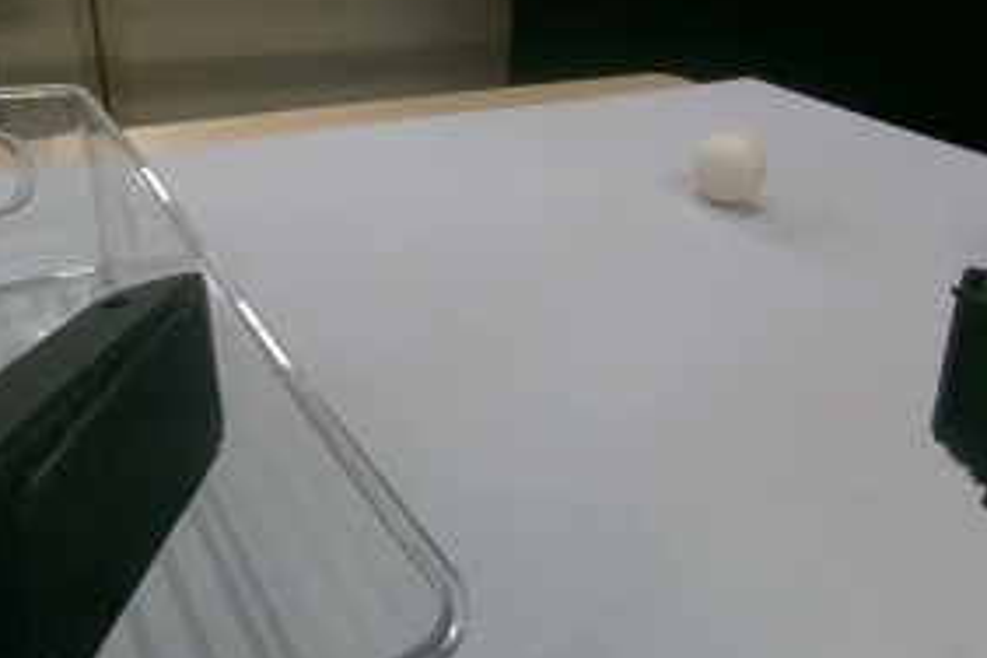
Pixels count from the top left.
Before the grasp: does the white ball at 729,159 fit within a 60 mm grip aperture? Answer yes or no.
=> Yes
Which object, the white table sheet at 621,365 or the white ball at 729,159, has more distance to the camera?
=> The white ball
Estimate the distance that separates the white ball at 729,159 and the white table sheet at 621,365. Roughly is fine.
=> 178 mm
